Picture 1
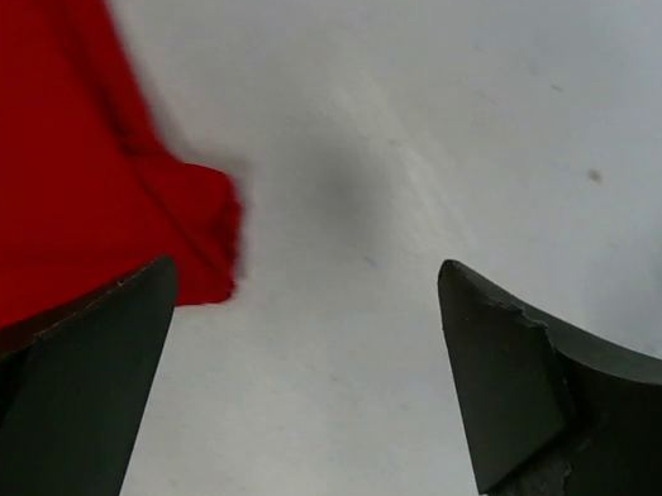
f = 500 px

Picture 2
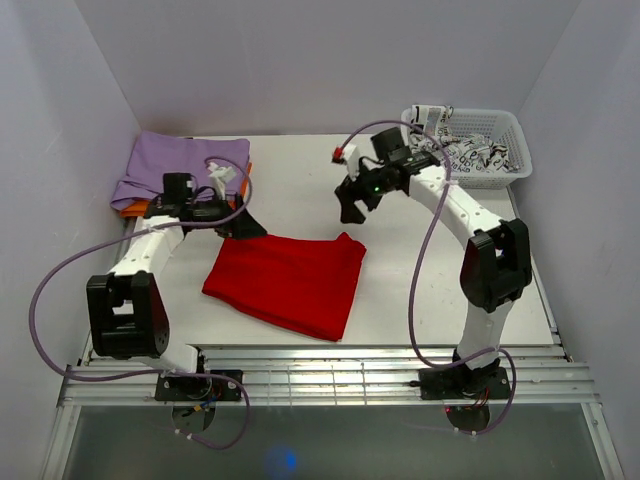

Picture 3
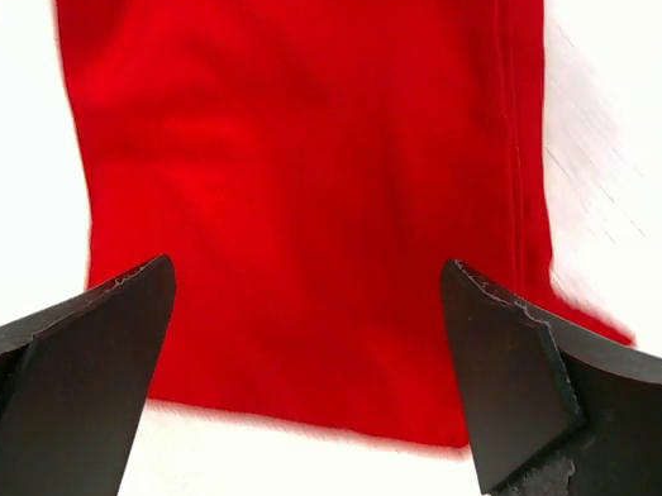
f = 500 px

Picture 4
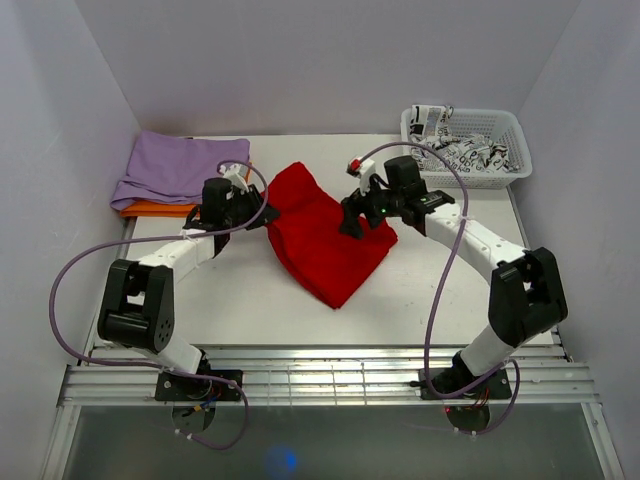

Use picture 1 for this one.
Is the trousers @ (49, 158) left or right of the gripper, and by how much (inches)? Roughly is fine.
left by 6

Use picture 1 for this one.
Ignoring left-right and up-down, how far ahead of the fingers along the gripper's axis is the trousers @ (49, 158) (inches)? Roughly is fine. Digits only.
5

